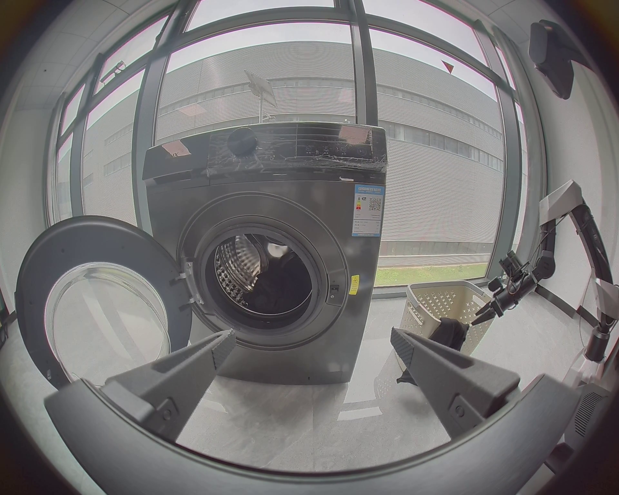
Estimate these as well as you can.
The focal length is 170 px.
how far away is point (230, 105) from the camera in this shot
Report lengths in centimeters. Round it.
Approx. 78 centimeters.

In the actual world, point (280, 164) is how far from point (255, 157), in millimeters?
Approx. 52 millimeters.

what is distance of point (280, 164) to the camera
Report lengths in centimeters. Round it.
Approx. 30 centimeters.

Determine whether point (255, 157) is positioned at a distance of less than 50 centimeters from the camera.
Yes.

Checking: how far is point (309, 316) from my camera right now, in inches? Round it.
Approx. 17 inches.

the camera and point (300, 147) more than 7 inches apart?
Yes.

